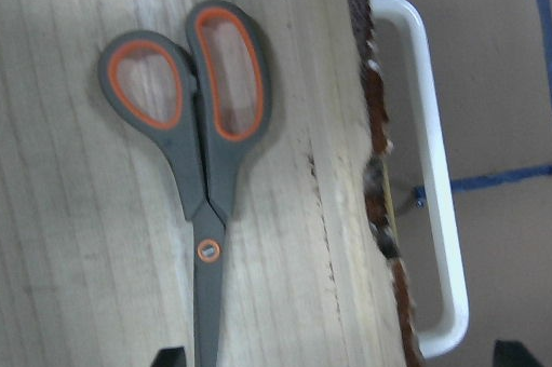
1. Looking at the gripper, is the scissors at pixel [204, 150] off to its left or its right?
Left.
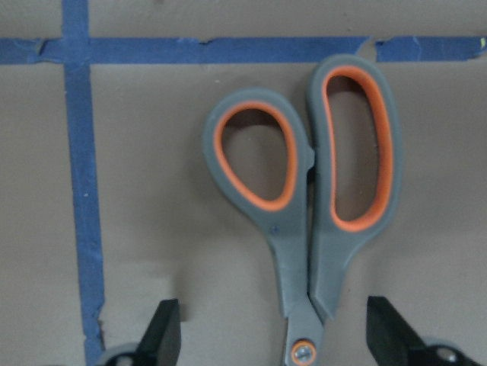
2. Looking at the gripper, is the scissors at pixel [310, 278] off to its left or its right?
Right.
